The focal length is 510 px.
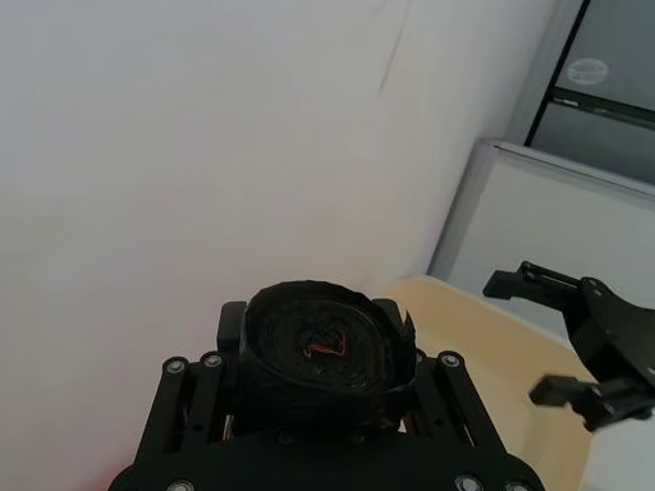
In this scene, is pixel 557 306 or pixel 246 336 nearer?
pixel 246 336

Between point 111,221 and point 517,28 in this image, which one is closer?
point 111,221

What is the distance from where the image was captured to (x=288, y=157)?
1.231ft

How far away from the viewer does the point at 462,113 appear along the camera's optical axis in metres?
0.781

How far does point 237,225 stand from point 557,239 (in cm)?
78.5

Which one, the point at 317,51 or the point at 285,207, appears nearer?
the point at 317,51

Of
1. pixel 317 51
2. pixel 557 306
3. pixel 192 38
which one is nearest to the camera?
pixel 192 38

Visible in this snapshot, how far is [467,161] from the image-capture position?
3.243ft

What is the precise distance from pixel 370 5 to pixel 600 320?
27.5cm

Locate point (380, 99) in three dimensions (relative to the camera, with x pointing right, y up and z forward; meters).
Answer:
(0.050, 0.139, 0.484)

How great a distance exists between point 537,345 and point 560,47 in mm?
788

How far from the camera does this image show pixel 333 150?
0.438m

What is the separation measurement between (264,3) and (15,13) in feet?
0.476

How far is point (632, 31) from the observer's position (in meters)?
1.088

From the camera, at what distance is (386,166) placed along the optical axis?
0.579m

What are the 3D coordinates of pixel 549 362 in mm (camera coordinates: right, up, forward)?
(266, -141, 617)

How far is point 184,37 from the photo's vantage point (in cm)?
24.0

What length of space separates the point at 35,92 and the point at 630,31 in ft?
4.039

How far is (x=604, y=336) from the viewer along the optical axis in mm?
281

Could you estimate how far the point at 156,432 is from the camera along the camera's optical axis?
0.391 ft

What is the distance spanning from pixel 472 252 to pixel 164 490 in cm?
100.2

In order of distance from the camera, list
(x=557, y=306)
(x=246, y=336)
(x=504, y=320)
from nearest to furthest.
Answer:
(x=246, y=336) → (x=557, y=306) → (x=504, y=320)

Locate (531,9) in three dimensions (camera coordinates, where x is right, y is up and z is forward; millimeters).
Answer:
(357, 415, 912)
